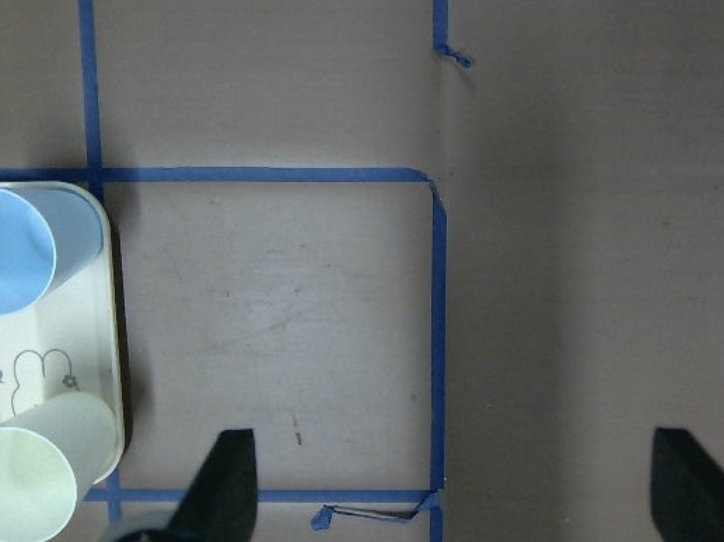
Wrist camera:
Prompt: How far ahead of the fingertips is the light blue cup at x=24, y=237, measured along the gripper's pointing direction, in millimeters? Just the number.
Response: 292

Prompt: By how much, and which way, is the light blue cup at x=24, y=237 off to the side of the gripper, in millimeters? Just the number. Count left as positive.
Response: +283

